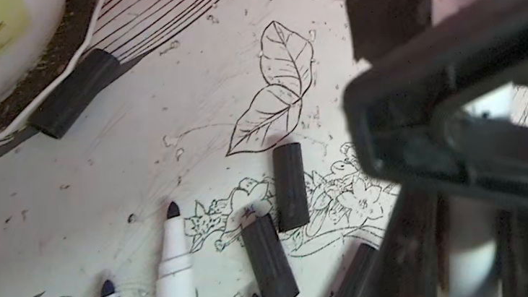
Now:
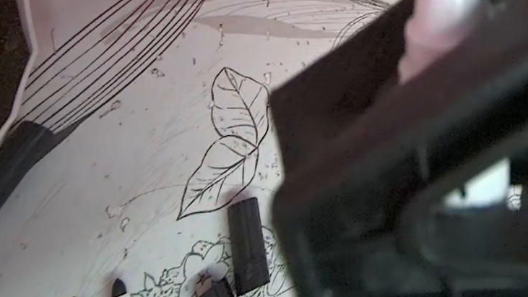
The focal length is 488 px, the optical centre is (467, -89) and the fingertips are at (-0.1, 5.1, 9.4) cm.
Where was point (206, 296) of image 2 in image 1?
[251, 229]
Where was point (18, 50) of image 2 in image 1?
out of view
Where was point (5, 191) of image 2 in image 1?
[76, 110]
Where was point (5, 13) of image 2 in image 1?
out of view
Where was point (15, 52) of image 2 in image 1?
out of view
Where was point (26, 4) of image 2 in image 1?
out of view
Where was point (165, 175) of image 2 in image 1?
[216, 113]
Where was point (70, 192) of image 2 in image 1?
[132, 119]
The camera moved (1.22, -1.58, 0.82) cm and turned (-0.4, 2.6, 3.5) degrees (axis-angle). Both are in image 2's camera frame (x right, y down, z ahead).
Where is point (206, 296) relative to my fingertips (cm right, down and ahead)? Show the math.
Same point in image 1: (251, 229)
Lens distortion: small
Without the rotation = (251, 229) rotated by (0.4, -2.6, -3.5) degrees = (245, 244)
Parallax in y = 244 - 296 = -52 px
Pixels from centre = 244 - (-89) = 333 px
Depth = (focal length × move down - pixels from centre × move ahead) / parallax = (488 × (-1.58) - 333 × 0.82) / (-52) = (-771.04 - 273.06) / (-52) = -1044.1 / (-52) = 20.1 cm
Right of the camera ≈ -10.8 cm
Down from the camera ≈ 14.9 cm
From the fingertips = (right, down, depth) - fingertips = (-10.8, 14.9, 20.1) - (-0.1, 5.1, 9.4) = (-10.7, 9.8, 10.7) cm
Would closing now pinch that exact spot? no
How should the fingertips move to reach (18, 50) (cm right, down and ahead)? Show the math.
Same point in image 1: out of view, so can't triangulate
Estimated depth ≈ 21.9 cm
Right of the camera ≈ -20.2 cm
Down from the camera ≈ 5.8 cm
From the fingertips = (right, down, depth) - fingertips = (-20.2, 5.8, 21.9) - (-0.1, 5.1, 9.4) = (-20.1, 0.7, 12.5) cm
Would closing now pinch that exact spot? no
